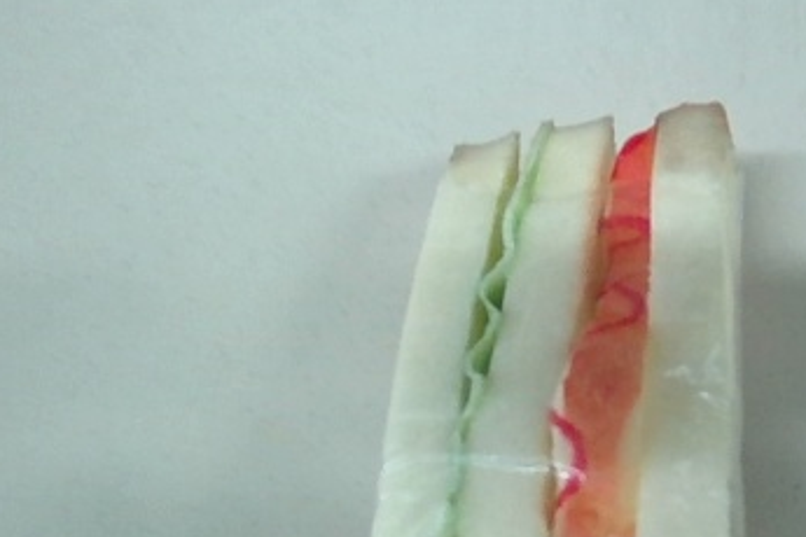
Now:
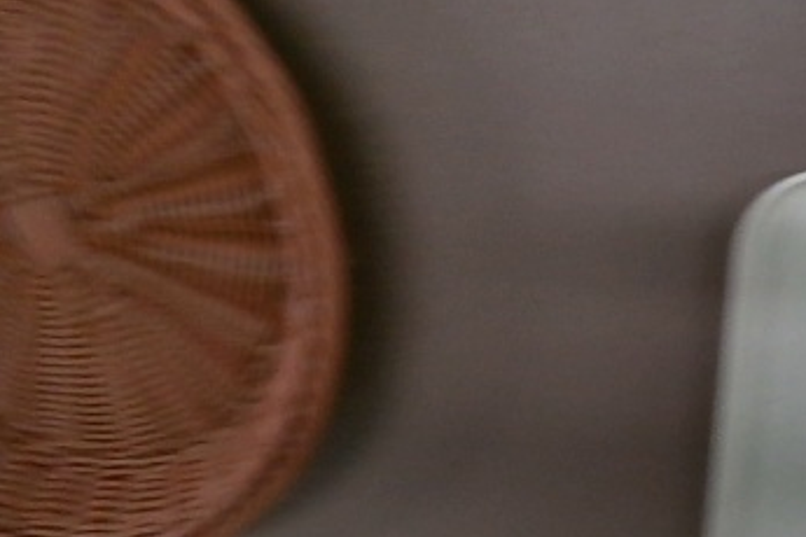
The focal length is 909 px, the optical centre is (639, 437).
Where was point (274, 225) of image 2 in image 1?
out of view
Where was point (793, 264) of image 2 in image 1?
out of view
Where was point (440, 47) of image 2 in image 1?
out of view
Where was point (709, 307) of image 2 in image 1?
out of view
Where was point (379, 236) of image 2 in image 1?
out of view
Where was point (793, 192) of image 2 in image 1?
out of view
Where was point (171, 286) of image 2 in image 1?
out of view
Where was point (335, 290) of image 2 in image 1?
out of view
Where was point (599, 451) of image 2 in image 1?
out of view
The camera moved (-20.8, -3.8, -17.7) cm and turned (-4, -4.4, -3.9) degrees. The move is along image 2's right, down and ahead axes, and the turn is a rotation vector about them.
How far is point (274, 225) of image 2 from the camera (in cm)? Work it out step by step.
In image 1: out of view, so can't triangulate
Estimated depth ≈ 37.4 cm
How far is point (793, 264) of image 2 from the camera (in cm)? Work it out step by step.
In image 1: out of view, so can't triangulate
Estimated depth ≈ 36.2 cm
